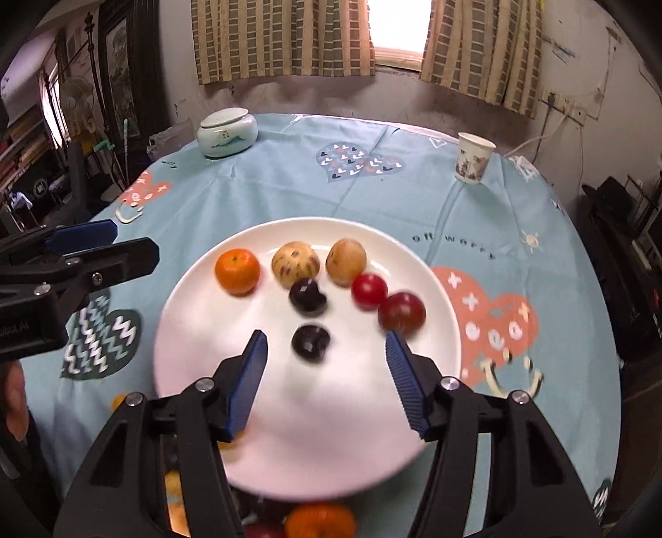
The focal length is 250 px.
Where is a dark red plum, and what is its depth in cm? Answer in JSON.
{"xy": [401, 313], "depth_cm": 19.0}
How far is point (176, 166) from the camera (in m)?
0.451
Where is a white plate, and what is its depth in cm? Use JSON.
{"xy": [393, 258], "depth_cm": 24.3}
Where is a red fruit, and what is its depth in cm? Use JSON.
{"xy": [369, 291], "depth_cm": 21.6}
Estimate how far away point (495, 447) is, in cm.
5.4
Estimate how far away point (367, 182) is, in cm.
38.5
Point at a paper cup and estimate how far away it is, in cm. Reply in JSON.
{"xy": [473, 157], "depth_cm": 35.5}
